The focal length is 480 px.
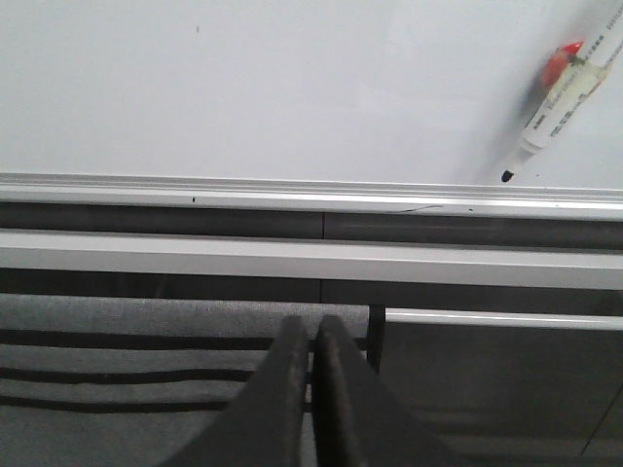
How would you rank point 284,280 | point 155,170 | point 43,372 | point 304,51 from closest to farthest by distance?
point 304,51
point 155,170
point 284,280
point 43,372

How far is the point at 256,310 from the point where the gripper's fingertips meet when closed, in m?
0.247

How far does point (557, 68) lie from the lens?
0.234 metres

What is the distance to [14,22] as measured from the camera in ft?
0.793

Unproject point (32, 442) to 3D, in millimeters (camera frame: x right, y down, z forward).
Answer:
(-269, 219, 465)

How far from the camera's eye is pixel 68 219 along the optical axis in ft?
1.048

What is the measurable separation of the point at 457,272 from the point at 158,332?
8.84 inches

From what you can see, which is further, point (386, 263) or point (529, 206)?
point (386, 263)

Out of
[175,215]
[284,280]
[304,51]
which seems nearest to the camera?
[304,51]

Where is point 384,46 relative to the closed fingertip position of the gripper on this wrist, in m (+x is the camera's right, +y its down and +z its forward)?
(0.037, -0.117, 0.125)

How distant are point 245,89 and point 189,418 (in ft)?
1.029

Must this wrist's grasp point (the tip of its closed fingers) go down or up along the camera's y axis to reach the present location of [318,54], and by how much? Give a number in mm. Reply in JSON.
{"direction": "up", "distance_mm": 114}

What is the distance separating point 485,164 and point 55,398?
0.389 metres

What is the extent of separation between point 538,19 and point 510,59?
0.069 ft

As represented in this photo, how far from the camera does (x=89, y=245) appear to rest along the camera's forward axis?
0.323m

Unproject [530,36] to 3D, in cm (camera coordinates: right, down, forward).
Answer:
(10.7, -8.7, 23.8)

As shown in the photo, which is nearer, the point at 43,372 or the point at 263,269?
the point at 263,269

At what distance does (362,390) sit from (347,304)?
0.283m

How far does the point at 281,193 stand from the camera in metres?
0.293

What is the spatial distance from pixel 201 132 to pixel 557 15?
0.628 feet

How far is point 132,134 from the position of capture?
0.903 feet

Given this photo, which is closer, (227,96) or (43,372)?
(227,96)

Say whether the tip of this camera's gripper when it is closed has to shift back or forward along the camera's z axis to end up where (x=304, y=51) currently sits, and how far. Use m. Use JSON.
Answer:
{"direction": "forward", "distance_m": 0.128}

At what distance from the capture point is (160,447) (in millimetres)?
463

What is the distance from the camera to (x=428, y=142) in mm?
272

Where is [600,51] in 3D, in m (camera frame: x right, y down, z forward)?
(0.129, -0.073, 0.217)

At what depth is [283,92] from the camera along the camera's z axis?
257mm
